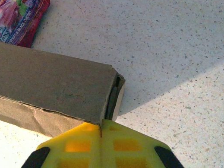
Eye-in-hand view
how far the packet at pixel (x=10, y=6) from gripper fingers
[a] 28.2 centimetres
[b] 49.6 centimetres
Answer: [a] 28.2 centimetres
